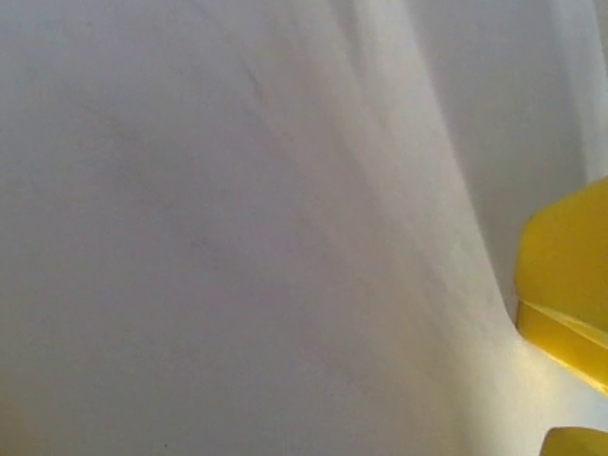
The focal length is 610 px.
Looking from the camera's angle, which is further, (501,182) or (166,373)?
(501,182)

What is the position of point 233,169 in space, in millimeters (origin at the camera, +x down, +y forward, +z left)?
(-11, 113, 13)

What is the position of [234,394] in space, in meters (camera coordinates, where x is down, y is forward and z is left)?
(0.031, 0.114, 0.013)

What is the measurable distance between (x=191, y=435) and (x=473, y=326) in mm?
73

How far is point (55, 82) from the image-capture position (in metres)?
0.096

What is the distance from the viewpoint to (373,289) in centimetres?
13.1

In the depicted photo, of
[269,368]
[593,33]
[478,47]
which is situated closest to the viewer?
[269,368]

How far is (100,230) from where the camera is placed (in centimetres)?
10.0

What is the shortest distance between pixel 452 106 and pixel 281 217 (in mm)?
52

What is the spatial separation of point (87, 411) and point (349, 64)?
3.30 inches

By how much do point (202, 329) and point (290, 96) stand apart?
48 mm

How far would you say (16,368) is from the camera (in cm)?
9.2

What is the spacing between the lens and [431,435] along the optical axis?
0.141 metres

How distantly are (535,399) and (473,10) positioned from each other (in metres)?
0.097

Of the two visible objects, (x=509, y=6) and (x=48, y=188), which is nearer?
(x=48, y=188)

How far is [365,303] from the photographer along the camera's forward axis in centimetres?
13.0

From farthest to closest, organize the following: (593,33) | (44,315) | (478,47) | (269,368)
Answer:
(593,33) → (478,47) → (269,368) → (44,315)

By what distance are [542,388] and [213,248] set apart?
9.9cm

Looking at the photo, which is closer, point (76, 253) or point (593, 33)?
point (76, 253)

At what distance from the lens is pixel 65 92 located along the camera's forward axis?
0.096 metres

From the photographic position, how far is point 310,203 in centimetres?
12.2

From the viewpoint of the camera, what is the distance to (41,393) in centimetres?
9.4

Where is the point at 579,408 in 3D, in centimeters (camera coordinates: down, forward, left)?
(4.8, 16.8, -7.3)
